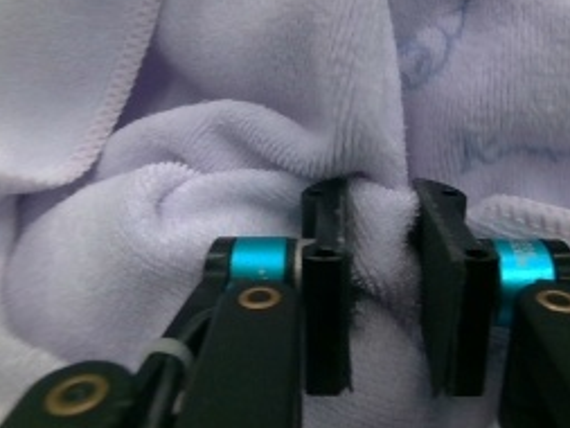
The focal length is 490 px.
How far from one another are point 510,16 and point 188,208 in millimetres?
97

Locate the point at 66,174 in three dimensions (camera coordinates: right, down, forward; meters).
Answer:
(-0.068, -0.012, 0.159)

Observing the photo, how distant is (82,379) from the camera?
6.4cm

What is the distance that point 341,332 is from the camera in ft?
0.259

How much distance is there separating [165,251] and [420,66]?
87mm

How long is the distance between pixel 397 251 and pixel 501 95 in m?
0.055

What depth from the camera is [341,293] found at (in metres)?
0.078

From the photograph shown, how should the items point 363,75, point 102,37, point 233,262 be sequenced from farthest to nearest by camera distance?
point 102,37 > point 363,75 > point 233,262

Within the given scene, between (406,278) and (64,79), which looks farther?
(64,79)

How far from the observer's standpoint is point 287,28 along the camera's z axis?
12.4 cm

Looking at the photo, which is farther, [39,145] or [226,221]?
[39,145]

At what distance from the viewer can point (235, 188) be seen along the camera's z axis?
131mm

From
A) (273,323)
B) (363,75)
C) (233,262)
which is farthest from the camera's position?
(363,75)

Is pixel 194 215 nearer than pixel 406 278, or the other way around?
pixel 406 278

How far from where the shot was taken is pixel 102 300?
0.121 m

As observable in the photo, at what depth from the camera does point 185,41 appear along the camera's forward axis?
0.152 m

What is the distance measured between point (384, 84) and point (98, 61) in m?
0.090

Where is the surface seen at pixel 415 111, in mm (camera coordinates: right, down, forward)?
(37, -29, 136)

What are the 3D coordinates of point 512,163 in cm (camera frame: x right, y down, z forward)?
(6.1, -1.4, 12.5)

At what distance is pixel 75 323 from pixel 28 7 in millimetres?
85

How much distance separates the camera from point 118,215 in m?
0.126

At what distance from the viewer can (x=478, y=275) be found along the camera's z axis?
7.5cm

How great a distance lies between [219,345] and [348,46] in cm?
7.7
